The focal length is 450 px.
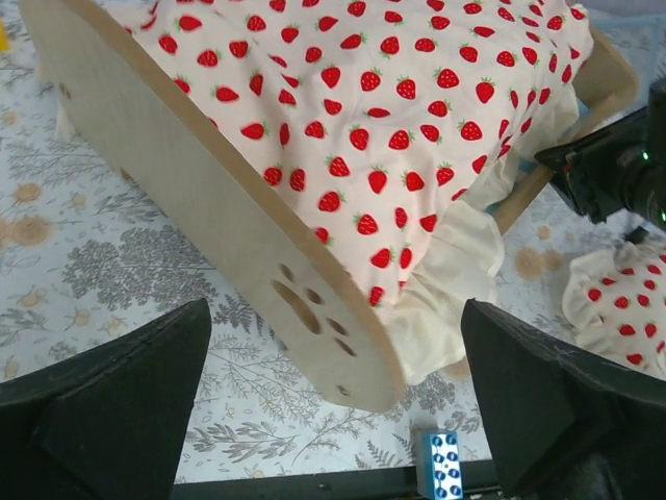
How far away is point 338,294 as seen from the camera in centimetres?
23.4

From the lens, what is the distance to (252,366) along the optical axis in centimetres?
45.5

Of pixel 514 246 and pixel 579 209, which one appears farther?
pixel 514 246

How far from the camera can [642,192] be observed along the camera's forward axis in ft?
1.149

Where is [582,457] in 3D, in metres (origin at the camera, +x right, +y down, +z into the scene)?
(0.043, 0.036, 0.075)

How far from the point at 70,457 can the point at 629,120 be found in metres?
0.483

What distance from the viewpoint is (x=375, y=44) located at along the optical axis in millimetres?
367

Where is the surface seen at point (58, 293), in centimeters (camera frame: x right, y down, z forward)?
(-25.8, 4.1, 42.4)

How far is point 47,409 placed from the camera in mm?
68

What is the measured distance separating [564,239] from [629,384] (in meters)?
0.602

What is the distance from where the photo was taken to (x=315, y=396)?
1.534 ft

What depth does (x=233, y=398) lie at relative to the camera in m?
0.443

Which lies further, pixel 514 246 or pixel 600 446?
pixel 514 246

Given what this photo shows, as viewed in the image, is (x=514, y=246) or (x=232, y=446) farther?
(x=514, y=246)

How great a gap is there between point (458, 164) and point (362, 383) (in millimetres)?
186

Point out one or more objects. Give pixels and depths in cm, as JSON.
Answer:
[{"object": "paw cut-out", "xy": [308, 304], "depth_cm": 27.7}]

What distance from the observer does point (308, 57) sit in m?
0.382

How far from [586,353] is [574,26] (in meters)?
0.461
